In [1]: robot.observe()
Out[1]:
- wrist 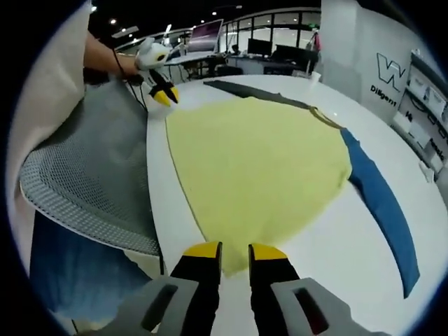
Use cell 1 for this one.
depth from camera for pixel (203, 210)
about 6.8 inches
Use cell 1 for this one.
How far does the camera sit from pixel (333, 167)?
about 8.6 inches
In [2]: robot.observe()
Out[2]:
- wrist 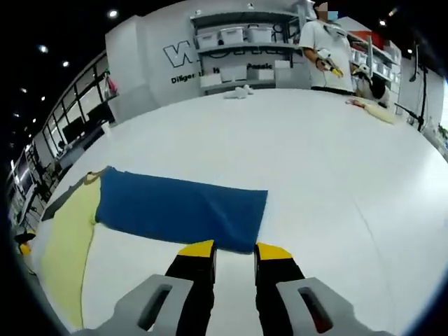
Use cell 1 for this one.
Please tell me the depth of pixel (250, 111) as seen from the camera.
about 13.7 inches
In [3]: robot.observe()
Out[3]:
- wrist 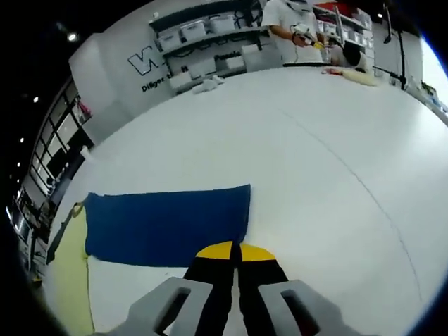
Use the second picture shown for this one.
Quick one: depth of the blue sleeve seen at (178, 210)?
about 7.7 inches
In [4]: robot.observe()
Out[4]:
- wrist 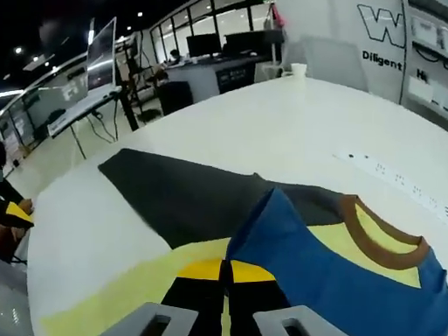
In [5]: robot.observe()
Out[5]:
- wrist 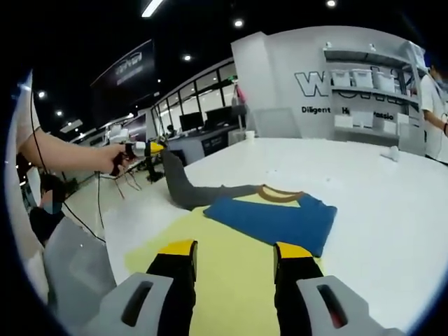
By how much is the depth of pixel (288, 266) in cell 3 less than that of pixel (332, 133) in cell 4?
9.2 inches
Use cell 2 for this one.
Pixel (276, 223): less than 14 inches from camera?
yes
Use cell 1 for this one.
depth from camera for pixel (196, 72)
about 134.8 inches
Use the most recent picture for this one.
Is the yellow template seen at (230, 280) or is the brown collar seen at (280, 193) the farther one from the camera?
the brown collar
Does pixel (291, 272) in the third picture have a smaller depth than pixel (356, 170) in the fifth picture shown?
yes
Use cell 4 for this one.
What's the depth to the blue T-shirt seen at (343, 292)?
about 4.4 inches
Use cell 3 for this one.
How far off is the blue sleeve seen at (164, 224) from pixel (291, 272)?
about 6.0 inches
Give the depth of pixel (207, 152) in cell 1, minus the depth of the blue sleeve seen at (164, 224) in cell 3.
2.8 inches
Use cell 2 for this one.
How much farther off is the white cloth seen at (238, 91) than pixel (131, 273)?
about 20.3 inches
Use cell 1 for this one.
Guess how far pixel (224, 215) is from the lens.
about 6.6 inches
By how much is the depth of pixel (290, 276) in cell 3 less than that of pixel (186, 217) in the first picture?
2.9 inches
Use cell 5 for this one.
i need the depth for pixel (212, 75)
about 137.3 inches
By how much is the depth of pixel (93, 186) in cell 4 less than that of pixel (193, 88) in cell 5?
147.1 inches
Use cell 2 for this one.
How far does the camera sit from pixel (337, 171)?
about 8.2 inches
